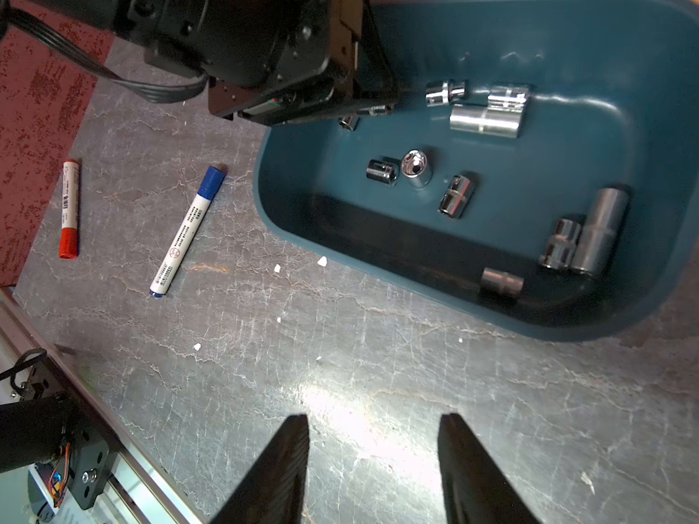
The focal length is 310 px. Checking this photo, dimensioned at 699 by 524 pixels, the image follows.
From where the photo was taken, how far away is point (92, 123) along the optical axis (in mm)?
500

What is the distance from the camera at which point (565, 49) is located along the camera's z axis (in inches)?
6.91

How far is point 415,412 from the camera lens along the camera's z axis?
0.216 metres

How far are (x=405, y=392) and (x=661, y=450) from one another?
14.3cm

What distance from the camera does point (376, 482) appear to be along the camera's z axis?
8.69 inches

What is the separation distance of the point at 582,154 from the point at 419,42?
133 mm

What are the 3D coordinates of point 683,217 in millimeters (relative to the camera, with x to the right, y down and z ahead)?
(134, -17, 116)

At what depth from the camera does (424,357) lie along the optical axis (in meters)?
0.219

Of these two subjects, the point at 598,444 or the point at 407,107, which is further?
the point at 407,107

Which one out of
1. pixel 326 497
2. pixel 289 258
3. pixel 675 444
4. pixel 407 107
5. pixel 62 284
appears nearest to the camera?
pixel 675 444

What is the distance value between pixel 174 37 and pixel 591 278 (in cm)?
23.8

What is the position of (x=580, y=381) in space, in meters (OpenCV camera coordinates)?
(0.138, 0.067, 0.176)

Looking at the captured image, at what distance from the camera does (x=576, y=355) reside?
0.179m

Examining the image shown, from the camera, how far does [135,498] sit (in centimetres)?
32.3

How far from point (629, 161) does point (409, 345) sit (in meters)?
0.178

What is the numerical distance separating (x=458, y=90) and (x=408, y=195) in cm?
8.2

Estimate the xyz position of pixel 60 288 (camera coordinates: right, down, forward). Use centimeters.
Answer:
(-40.2, 3.5, 45.8)

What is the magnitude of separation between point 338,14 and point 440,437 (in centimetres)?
15.7

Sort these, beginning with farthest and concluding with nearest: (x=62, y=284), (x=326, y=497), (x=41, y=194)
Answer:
(x=41, y=194) → (x=62, y=284) → (x=326, y=497)

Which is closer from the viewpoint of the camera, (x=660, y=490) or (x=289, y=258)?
(x=660, y=490)

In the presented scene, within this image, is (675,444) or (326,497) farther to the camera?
(326,497)

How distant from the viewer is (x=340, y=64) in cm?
13.4

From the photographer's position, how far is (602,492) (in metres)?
0.165
